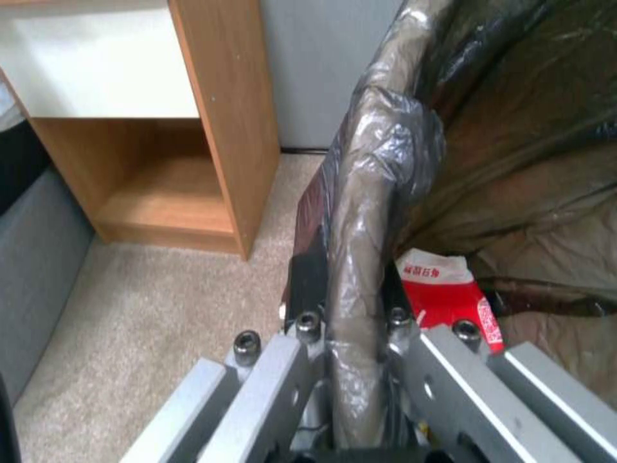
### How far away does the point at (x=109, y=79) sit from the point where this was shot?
50.3 cm

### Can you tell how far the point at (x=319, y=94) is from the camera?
81.0 cm

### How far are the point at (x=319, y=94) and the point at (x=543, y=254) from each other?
65.4 cm

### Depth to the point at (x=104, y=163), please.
79.7 cm

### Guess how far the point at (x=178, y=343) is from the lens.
65.6 cm

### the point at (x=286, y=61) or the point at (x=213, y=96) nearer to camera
The point at (x=213, y=96)

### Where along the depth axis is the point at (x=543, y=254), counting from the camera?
24.0 cm

